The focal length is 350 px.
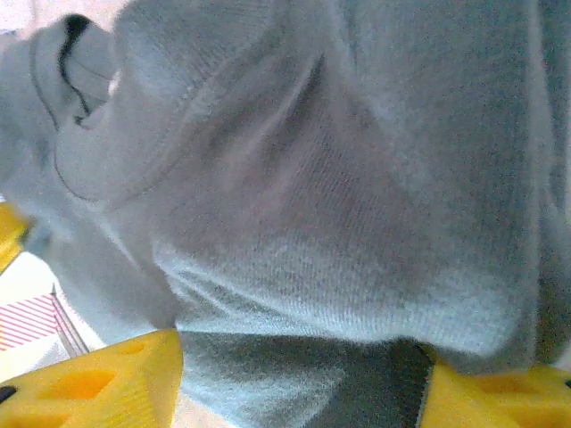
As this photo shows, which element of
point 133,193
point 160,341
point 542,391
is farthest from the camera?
point 133,193

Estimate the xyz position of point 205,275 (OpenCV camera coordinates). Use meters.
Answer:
(-0.018, 0.014, 0.081)

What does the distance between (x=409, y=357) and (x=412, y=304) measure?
0.080 feet

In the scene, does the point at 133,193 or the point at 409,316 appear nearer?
the point at 409,316

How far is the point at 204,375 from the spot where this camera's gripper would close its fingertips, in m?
0.02

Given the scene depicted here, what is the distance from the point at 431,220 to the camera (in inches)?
2.46

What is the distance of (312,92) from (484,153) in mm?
37

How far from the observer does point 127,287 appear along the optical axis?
4.50 inches

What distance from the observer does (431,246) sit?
0.06 m

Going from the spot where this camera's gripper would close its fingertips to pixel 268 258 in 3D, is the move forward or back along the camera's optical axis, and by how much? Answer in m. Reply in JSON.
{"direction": "back", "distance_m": 0.021}

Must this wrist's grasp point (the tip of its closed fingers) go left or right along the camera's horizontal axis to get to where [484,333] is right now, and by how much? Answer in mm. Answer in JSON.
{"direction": "right", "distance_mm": 33}

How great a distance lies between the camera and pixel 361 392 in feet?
0.27

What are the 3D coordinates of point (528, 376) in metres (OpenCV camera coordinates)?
(0.046, 0.030, 0.065)

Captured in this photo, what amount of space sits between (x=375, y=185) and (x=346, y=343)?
4.0cm

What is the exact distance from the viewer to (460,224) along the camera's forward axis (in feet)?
0.20

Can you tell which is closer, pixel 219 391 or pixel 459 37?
pixel 459 37

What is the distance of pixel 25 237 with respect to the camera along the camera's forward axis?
0.20 meters

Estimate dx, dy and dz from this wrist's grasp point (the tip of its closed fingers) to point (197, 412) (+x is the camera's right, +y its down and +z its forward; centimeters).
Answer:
(-5.4, 8.8, 12.4)

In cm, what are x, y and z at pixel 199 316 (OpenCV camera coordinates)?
(-2.1, 2.6, 8.9)

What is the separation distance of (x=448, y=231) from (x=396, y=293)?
14 mm

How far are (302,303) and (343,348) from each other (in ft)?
0.07

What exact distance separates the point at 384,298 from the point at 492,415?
0.93 inches

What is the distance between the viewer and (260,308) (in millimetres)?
79

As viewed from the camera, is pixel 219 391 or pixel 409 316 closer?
pixel 409 316

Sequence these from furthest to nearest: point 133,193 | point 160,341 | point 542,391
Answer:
point 133,193 → point 160,341 → point 542,391

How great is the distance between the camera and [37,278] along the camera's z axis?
0.62 meters

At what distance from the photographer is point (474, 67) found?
61 mm
